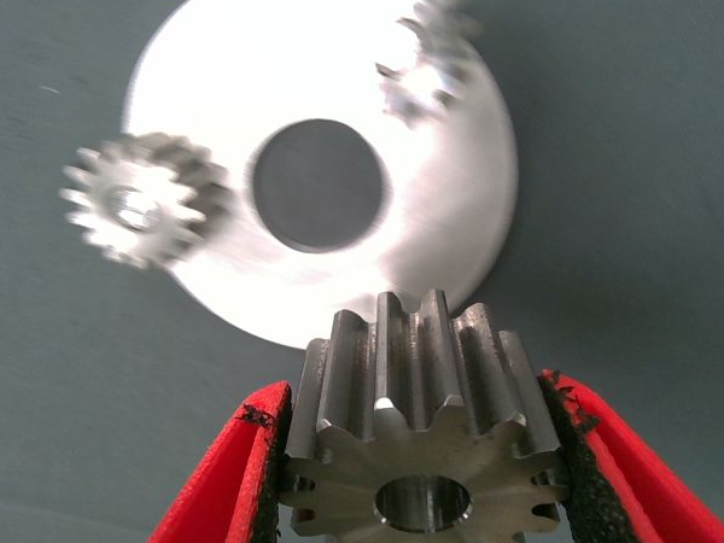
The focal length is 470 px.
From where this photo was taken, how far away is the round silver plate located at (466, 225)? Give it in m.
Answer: 0.164 meters
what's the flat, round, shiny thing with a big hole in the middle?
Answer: a metal ring plate
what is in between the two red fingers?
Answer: gear
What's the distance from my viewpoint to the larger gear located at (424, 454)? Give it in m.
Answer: 0.074 meters
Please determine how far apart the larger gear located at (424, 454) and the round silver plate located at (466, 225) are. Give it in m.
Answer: 0.104 meters
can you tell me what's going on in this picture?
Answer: a gripper with red fingers is holding a metal gear above a shiny round plate with a hole in it, with smaller gears on and beside the plate.
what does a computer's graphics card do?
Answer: it works out the images that get shown on the screen.
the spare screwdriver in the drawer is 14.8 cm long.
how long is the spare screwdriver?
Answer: 14.8 cm
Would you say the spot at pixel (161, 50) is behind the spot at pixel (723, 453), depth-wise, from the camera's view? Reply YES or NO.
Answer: NO
